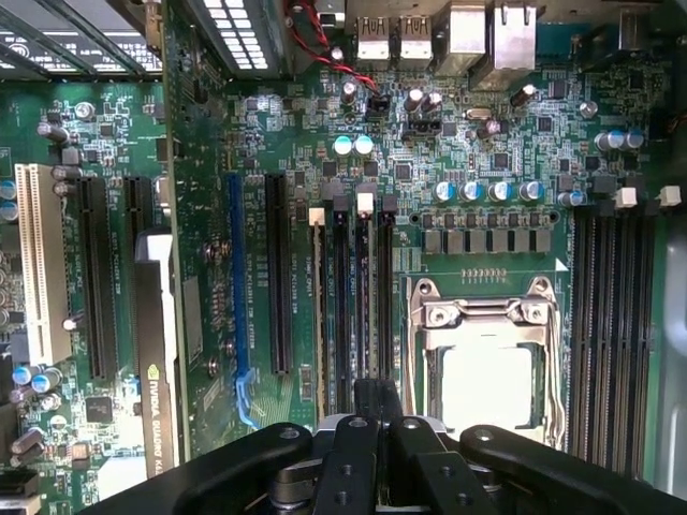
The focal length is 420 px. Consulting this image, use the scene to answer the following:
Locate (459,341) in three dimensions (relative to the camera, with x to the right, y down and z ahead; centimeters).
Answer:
(5.4, 3.7, 19.6)

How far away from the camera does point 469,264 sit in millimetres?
198

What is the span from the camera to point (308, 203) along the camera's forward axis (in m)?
0.193

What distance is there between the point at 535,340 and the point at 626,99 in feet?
0.399

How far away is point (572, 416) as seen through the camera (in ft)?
0.675

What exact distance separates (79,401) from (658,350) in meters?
0.280

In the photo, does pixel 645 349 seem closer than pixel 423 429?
No

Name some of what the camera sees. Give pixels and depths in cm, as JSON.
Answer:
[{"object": "motherboard", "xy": [483, 162], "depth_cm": 19.5}, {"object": "processor socket", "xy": [483, 364], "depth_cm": 19.7}]

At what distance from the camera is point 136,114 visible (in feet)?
0.613

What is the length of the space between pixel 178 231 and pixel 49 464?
0.157 m

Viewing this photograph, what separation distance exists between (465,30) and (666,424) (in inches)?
8.22

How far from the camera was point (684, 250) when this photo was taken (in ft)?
0.648

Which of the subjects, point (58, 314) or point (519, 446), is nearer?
point (519, 446)

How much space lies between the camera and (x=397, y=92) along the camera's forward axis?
0.625ft

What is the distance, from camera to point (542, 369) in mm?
201

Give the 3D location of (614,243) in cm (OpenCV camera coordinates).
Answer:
(13.0, -0.9, 20.0)

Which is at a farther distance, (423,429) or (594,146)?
(594,146)

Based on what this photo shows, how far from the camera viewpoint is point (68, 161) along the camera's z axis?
185mm
